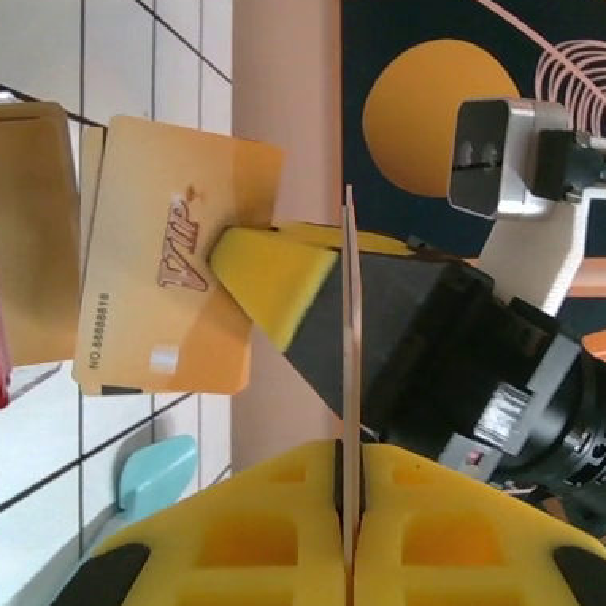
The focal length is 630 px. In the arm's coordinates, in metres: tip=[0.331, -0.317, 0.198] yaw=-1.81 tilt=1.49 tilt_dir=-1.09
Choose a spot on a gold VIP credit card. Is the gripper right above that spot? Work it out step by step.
Gold VIP credit card: pixel (164, 267)
Where the gripper would land: left of the picture
Gap right in the picture ≈ 0.087 m
Gap up in the picture ≈ 0.053 m
Picture right, in the arm's axes = (cos(yaw), sin(yaw)) = (cos(-1.81), sin(-1.81)) = (-0.237, -0.972)
Picture up, in the arm's axes = (-sin(yaw), cos(yaw)) = (0.972, -0.237)
Move = gap right × picture right + gap up × picture up = 0.087 × (-0.237, -0.972) + 0.053 × (0.972, -0.237) = (0.031, -0.097) m
Goal = tip + move = (0.331, -0.317) + (0.031, -0.097) = (0.362, -0.414) m
Distance to move = √(0.031² + (-0.097)²) = 0.102 m
Lined up (within 0.02 m)? 0.102 ≥ 0.02, so no
